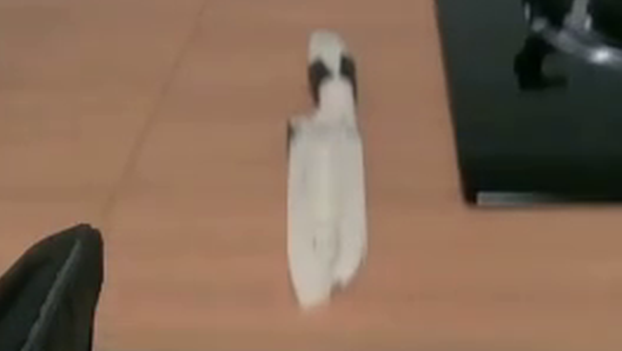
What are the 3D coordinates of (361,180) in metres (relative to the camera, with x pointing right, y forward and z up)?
(0.028, 0.421, -0.003)

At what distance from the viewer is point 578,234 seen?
15.54 inches

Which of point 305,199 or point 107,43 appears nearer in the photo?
point 305,199

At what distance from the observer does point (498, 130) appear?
0.47 meters

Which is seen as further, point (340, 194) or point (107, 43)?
point (107, 43)

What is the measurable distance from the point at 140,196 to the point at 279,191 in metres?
0.08

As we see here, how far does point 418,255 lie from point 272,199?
0.09 meters

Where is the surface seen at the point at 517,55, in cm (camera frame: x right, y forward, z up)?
(14.7, 55.3, 8.5)

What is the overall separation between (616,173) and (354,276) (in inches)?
6.86

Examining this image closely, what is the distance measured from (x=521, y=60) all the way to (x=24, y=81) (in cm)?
35.0

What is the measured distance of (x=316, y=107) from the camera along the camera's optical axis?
1.645 feet

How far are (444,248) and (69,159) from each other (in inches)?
9.19

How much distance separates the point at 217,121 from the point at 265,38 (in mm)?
119

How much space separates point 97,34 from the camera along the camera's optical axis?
24.24 inches

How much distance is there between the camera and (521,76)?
528mm

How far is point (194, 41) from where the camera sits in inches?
23.50

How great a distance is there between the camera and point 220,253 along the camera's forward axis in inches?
15.49

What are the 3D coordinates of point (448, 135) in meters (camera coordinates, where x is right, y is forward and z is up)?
(0.085, 0.475, 0.024)

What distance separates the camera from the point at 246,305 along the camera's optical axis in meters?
0.36

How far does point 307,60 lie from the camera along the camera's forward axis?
564mm
